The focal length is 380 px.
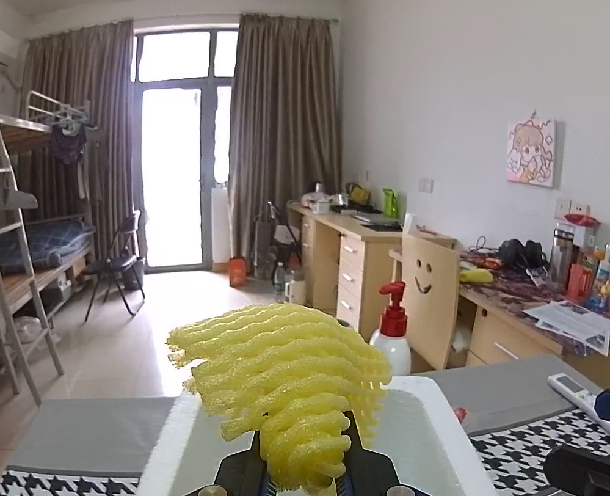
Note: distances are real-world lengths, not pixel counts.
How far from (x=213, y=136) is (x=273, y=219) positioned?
1.192 metres

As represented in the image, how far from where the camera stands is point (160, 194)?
3.723m

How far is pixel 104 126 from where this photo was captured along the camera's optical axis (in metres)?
3.240

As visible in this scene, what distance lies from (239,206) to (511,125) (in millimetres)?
2721

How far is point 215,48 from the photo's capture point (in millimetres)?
3569

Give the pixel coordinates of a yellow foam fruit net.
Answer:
(286,386)

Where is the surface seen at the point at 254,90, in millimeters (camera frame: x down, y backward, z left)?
(-1619, -3577, 500)

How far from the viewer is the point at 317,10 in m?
3.586

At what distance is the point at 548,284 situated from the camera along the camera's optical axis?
45.37 inches

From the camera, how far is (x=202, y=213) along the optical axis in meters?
3.855

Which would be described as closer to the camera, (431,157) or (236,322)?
(236,322)

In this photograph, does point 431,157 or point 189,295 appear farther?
point 189,295

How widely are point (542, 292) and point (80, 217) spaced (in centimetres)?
368.0

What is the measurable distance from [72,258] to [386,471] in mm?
3355

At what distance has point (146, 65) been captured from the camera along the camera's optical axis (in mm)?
3428

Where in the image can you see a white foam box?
(460, 465)

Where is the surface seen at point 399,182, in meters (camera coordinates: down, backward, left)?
(-0.493, -2.683, -0.683)

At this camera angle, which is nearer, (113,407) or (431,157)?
(113,407)

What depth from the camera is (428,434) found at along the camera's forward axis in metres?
0.199
